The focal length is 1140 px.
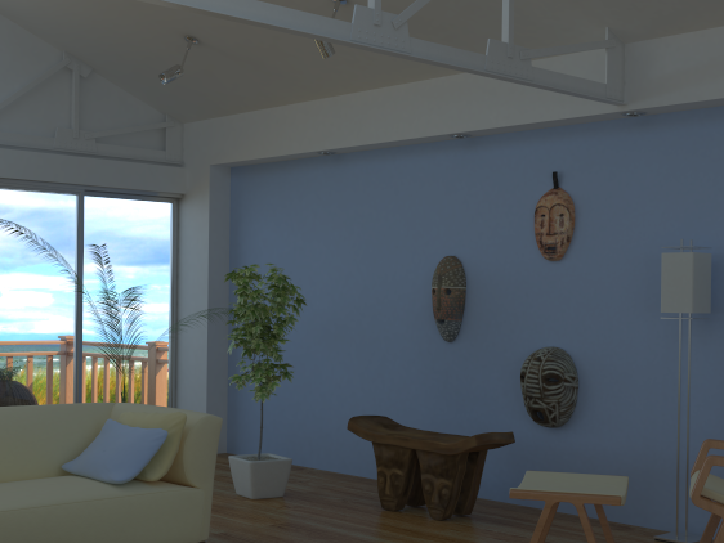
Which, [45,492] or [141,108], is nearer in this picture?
[45,492]

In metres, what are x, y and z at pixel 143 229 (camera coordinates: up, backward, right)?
(0.32, -8.72, -1.68)

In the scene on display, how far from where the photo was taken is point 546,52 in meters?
5.59

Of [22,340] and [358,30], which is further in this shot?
[22,340]

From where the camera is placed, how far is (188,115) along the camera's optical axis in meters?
8.70

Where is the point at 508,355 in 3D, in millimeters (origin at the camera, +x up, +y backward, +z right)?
(-502, -6810, 866)

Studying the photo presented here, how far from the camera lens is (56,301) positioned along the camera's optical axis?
26.7 ft

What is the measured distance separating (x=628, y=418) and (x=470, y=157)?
1883mm

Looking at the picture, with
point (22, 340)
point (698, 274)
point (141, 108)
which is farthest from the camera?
point (141, 108)

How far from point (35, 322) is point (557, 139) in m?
3.87

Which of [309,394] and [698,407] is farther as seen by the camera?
[309,394]

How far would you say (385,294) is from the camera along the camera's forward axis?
755 centimetres

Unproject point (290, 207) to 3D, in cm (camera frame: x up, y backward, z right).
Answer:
(46, -826, -52)

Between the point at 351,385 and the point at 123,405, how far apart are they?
236 centimetres

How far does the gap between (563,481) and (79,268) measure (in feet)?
14.6

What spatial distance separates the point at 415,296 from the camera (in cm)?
736

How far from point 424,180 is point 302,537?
8.61 feet

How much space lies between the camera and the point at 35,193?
316 inches

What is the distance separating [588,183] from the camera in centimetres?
645

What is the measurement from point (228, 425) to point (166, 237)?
1540 mm

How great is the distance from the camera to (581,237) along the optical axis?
21.2 feet

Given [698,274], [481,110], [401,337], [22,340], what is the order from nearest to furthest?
[698,274] → [481,110] → [401,337] → [22,340]

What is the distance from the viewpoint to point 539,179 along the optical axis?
21.9 ft
